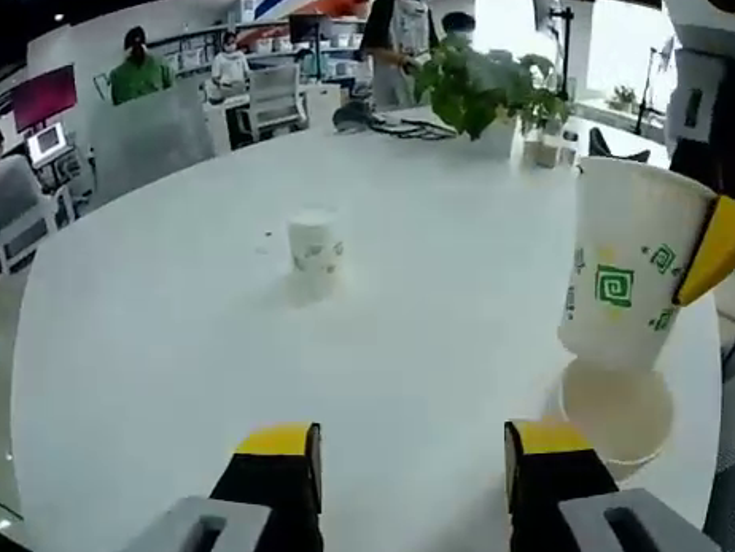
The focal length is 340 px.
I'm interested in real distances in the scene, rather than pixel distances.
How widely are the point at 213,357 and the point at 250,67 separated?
534.6 cm

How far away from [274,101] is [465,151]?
7.819 feet

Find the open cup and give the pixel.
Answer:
[619,415]

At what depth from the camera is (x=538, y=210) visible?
1.682 ft

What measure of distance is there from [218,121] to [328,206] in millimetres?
2416

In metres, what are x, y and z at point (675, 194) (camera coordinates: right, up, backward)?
(0.110, 0.029, -0.080)

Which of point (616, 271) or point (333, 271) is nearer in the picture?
point (616, 271)

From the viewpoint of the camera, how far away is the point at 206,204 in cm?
61.2

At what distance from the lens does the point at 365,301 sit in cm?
36.0

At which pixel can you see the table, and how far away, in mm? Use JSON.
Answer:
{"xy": [164, 349], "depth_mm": 312}

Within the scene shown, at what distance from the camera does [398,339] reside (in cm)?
31.3

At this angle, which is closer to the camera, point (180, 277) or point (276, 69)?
point (180, 277)

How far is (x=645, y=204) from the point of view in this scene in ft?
0.296

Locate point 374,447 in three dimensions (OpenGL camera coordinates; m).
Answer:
(0.002, -0.127, -0.226)

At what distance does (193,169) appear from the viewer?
0.845 m

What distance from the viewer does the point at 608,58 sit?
325.6 cm

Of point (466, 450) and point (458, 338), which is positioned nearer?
point (466, 450)

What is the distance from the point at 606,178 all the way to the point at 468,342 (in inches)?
8.77

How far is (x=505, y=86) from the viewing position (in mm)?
598
